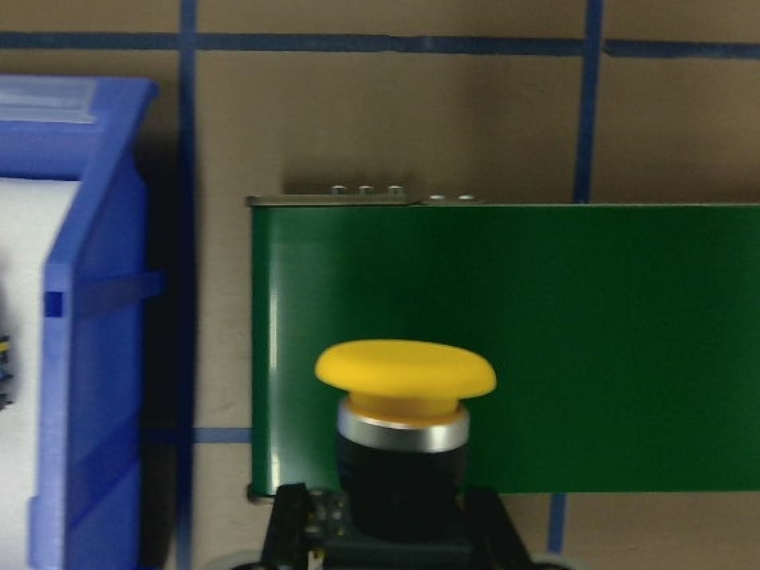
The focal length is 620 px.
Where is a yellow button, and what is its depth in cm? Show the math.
Pixel: (401, 380)
Edges: (321, 380), (495, 380)
Size in pixels = 495 - 321 = 174 px
Real size ≈ 4.2 cm
Distance = focal length · real size / size in pixels = 620 · 4.2 / 174 = 15.0 cm
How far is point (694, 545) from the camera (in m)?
0.404
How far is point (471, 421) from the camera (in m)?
0.320
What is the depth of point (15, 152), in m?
0.327
